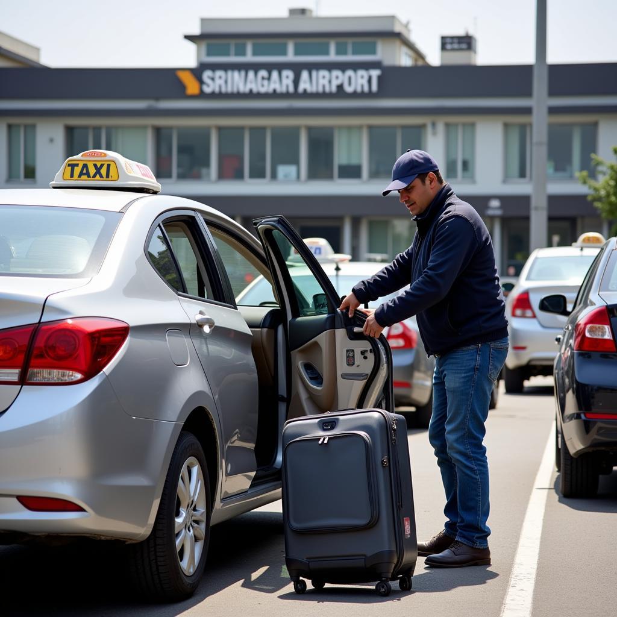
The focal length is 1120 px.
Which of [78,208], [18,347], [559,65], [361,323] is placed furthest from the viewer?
[559,65]

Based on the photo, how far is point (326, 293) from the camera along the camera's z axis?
5.62 m

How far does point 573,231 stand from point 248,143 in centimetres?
1214

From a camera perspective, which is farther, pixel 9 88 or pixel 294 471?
pixel 9 88

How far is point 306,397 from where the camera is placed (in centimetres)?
569

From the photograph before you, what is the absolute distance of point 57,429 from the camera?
3.83m

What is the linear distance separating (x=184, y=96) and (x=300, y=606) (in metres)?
37.0

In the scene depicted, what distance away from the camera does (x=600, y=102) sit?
125 ft

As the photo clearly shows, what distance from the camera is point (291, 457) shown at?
15.6 ft

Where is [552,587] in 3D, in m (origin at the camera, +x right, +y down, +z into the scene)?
(1.07, 1.22, 4.87)

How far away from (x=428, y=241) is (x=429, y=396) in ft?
18.7

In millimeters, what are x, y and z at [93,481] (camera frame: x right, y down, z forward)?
(-758, 608, 3926)

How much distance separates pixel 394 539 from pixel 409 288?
4.06 feet

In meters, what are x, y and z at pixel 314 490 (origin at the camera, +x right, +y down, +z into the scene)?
(0.03, 0.77, 4.71)

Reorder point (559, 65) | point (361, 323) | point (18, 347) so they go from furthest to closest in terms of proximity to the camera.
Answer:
point (559, 65)
point (361, 323)
point (18, 347)

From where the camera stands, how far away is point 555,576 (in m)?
5.05

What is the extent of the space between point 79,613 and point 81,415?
3.31 ft

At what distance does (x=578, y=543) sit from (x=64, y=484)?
298 centimetres

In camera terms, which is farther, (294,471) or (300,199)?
(300,199)

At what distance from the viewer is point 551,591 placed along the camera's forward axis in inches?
189

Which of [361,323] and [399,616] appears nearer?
[399,616]

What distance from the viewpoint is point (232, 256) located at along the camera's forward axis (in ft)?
20.2

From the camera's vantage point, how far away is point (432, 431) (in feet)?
18.3
